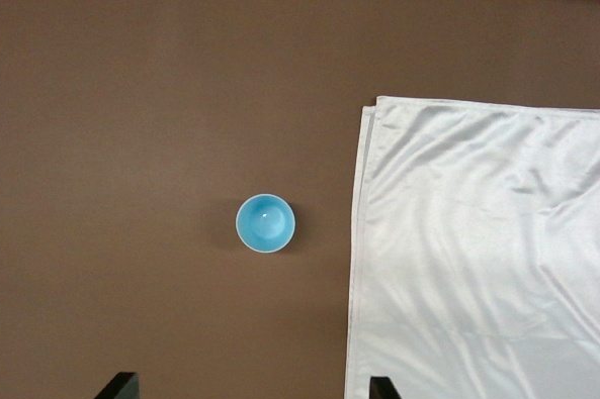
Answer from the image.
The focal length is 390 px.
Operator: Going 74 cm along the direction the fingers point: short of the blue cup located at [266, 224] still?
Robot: no
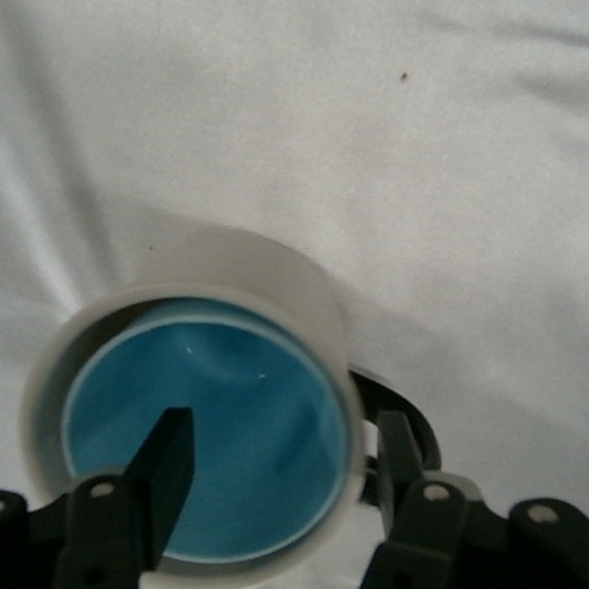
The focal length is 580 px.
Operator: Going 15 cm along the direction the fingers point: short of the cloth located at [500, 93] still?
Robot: no
